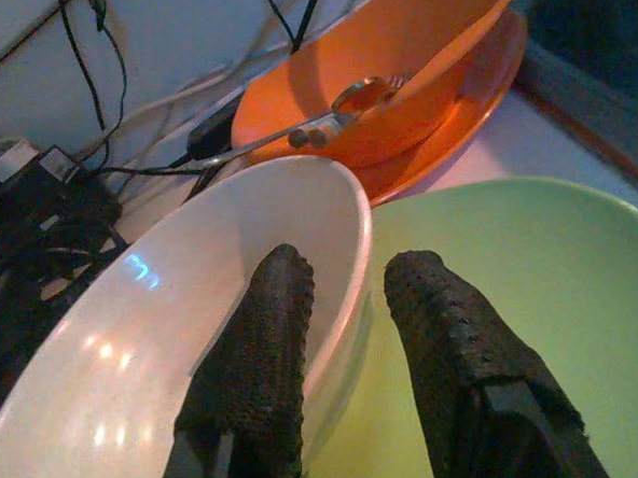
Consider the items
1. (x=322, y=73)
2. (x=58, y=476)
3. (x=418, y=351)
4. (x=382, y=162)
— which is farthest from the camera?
(x=322, y=73)

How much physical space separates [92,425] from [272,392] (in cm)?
17.0

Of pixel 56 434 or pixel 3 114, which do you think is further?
pixel 3 114

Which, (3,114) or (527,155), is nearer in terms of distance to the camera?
(527,155)

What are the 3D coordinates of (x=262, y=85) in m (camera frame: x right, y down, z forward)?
(-0.046, -0.123, 0.352)

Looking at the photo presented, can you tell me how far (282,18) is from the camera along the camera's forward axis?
437mm

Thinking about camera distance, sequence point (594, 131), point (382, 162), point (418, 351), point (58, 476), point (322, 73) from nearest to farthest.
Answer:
point (418, 351) → point (58, 476) → point (594, 131) → point (382, 162) → point (322, 73)

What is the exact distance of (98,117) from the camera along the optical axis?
50.4cm

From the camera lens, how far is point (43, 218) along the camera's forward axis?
462 millimetres

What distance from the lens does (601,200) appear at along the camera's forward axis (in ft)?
0.50

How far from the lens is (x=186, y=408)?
6.0 cm

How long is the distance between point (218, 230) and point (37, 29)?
371 millimetres

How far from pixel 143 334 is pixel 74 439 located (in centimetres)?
5.3

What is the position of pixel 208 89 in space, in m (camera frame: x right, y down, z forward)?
(-0.124, -0.167, 0.490)

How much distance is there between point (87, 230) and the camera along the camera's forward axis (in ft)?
1.53

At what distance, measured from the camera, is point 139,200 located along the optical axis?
539 millimetres

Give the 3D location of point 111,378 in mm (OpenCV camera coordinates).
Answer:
(-97, 66, 203)

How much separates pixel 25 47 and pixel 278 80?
29.0 cm

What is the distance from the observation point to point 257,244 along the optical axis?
0.21m

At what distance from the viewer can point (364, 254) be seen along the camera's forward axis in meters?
0.13

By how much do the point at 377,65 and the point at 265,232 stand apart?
18.6 cm

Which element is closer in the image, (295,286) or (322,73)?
(295,286)

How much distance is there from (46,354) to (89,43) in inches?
14.69
